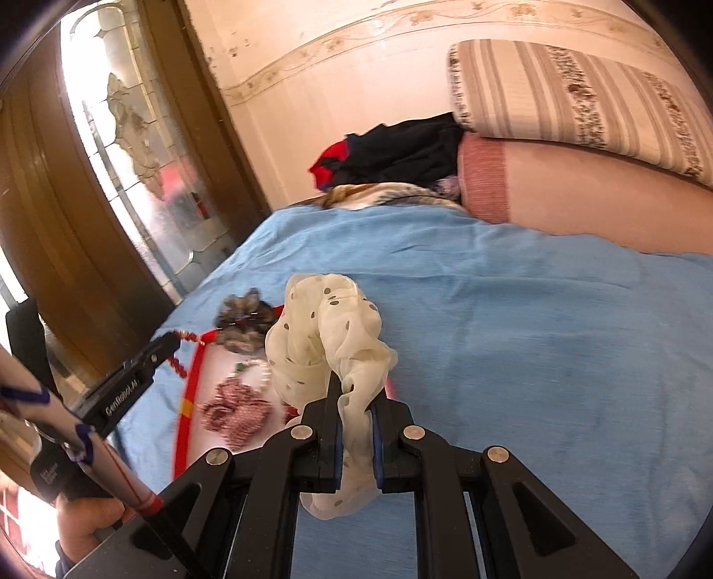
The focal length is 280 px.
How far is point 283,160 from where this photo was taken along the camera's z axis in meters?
1.02

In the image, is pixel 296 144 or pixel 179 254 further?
pixel 296 144

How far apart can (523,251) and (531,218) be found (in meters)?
0.12

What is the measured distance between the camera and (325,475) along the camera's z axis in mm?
63

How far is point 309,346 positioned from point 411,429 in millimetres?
74

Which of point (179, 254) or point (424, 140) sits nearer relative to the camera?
point (424, 140)

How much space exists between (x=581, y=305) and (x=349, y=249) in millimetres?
413

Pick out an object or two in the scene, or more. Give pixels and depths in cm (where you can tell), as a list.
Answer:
- blue bedspread (535, 334): 27.0 cm
- chiffon scrunchie (330, 339): 11.8 cm
- pillow (575, 97)

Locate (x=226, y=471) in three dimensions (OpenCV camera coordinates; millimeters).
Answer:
(-33, 43, 57)

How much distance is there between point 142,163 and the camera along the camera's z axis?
0.63 m

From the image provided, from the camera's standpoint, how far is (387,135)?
0.63 metres

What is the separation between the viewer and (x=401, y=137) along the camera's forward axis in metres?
0.61

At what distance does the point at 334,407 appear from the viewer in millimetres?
90

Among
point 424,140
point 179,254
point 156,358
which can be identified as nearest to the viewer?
point 156,358

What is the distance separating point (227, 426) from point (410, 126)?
0.79 meters

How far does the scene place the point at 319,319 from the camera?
0.428 ft

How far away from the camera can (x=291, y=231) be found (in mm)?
629

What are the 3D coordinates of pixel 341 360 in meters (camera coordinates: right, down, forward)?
(-0.004, 0.021, 0.109)
